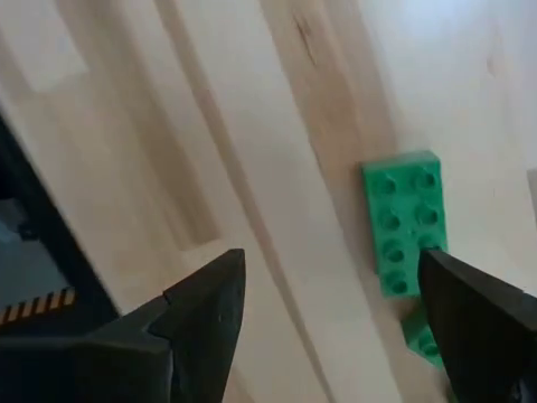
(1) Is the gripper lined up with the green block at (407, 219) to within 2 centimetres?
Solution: No
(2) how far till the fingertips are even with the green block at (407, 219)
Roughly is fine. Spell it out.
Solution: Five centimetres
